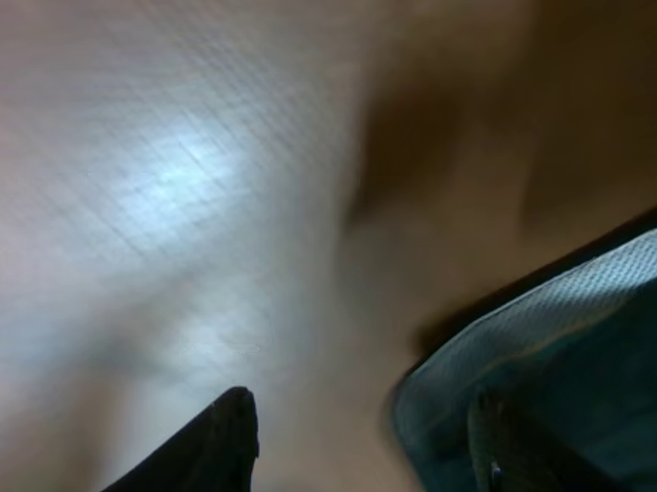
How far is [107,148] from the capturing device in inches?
4.84

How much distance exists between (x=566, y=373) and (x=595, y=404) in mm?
17

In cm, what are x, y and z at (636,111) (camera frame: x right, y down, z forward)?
(7.9, -3.5, 11.1)

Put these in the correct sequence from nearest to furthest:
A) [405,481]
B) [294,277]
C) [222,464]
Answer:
[222,464]
[294,277]
[405,481]

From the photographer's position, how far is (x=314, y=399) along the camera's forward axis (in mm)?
152

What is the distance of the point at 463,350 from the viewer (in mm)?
141

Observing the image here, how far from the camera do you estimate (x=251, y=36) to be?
11.0 cm

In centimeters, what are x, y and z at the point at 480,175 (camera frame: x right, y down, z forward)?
(4.1, -1.9, 12.0)

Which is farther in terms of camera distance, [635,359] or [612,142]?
[635,359]

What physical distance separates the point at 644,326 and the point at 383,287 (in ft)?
0.27

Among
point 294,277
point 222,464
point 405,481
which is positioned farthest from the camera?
point 405,481

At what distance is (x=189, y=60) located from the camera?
0.372ft

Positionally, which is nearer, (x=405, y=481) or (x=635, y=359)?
(x=635, y=359)

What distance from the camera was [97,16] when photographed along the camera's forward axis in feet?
0.36

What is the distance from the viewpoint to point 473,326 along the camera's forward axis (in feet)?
0.45

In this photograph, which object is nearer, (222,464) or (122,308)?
(222,464)

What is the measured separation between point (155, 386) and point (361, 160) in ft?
0.32

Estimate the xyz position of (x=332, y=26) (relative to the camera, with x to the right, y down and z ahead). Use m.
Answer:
(0.001, -0.052, 0.108)

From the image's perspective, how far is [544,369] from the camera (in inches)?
5.53

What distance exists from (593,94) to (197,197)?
10.6 centimetres

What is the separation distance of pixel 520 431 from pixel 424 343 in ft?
0.23

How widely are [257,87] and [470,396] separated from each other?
11.3 cm

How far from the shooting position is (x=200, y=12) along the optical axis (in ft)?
0.36
